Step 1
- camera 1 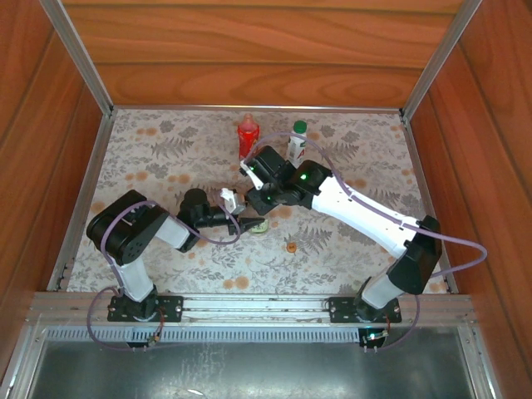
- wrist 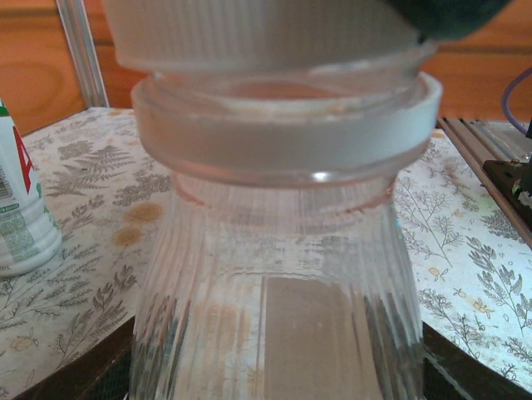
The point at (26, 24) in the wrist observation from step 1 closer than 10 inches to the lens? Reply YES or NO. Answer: NO.
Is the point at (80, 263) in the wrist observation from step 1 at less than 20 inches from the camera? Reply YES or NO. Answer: YES.
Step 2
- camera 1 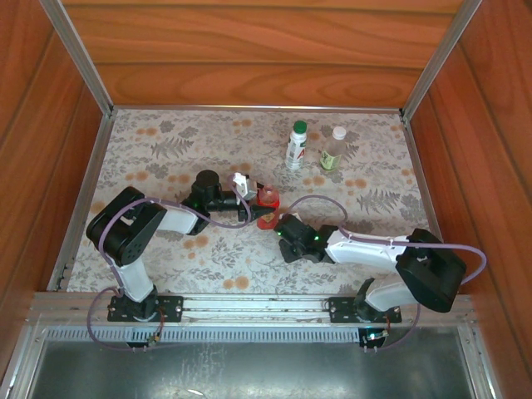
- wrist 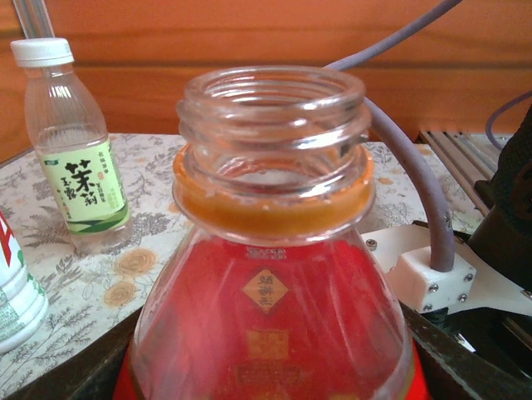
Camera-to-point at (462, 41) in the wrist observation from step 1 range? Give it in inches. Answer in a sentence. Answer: The picture puts the point at (462, 41) in the wrist observation from step 1 at a depth of 21.8 inches.
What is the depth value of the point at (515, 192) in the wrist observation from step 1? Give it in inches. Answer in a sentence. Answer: Measured from the camera, the point at (515, 192) in the wrist observation from step 1 is 14.1 inches away.
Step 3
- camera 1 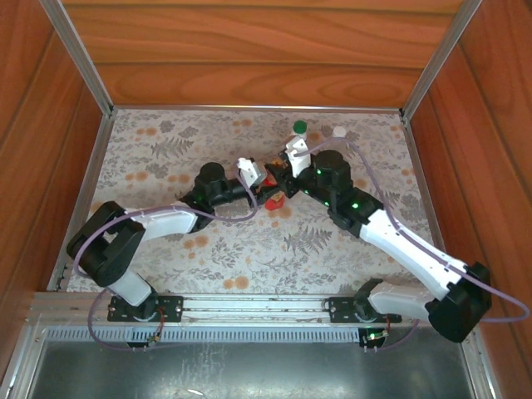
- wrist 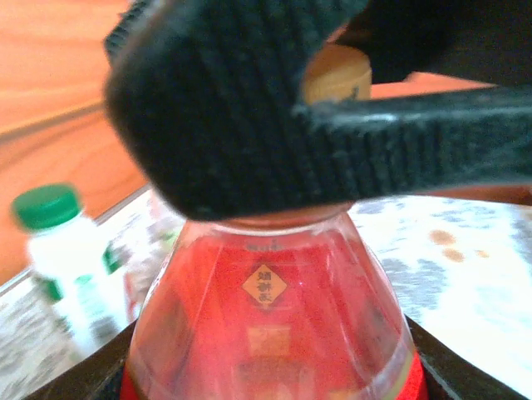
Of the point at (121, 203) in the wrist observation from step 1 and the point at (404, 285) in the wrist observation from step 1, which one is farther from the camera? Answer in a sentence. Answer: Between the point at (404, 285) in the wrist observation from step 1 and the point at (121, 203) in the wrist observation from step 1, the one lying at greater depth is the point at (121, 203) in the wrist observation from step 1.
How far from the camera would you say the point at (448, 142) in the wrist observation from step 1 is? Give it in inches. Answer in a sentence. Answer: The z-distance from the camera to the point at (448, 142) in the wrist observation from step 1 is 20.5 inches.
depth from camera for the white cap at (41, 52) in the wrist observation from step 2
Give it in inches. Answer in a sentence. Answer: Measured from the camera, the white cap at (41, 52) in the wrist observation from step 2 is 9.7 inches away.
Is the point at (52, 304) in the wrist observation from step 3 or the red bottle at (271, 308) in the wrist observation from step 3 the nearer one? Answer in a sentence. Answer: Between the point at (52, 304) in the wrist observation from step 3 and the red bottle at (271, 308) in the wrist observation from step 3, the one that comes first in depth is the red bottle at (271, 308) in the wrist observation from step 3.
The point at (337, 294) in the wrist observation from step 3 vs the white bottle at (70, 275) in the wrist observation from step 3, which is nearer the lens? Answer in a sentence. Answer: Weighing the point at (337, 294) in the wrist observation from step 3 against the white bottle at (70, 275) in the wrist observation from step 3 for camera distance, the nearer is the point at (337, 294) in the wrist observation from step 3.
